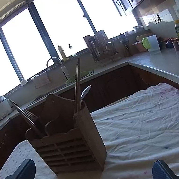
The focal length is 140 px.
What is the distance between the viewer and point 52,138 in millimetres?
276

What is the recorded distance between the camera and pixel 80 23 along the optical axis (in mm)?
1927

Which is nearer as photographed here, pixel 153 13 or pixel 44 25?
pixel 153 13

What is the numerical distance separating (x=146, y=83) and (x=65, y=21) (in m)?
1.564

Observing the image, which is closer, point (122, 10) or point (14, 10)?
point (122, 10)

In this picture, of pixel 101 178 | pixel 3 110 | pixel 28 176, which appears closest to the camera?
pixel 28 176

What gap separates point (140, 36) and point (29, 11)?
1665 millimetres

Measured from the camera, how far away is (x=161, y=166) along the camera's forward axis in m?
0.082

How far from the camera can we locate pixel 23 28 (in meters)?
1.968

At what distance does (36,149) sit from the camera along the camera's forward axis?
0.306m

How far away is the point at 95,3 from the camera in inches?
72.69

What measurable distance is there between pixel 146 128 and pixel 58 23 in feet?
6.645

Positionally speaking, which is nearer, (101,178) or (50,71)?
(101,178)

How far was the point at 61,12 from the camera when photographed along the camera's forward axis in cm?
189.8

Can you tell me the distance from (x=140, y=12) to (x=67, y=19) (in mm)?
1021

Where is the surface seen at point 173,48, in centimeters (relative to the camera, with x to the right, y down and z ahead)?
(70.3, -38.1, 104.6)

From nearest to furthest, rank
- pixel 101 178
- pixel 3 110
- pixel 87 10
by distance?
pixel 101 178 < pixel 3 110 < pixel 87 10

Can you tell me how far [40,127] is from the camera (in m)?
0.334

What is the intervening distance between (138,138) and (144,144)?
30 millimetres

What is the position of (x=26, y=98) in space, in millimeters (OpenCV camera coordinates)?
(-948, 103, 2021)

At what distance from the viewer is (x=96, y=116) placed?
0.546 meters

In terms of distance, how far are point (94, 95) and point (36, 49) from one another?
4.171 feet

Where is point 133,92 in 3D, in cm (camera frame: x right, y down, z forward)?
(42.5, 2.4, 134.8)
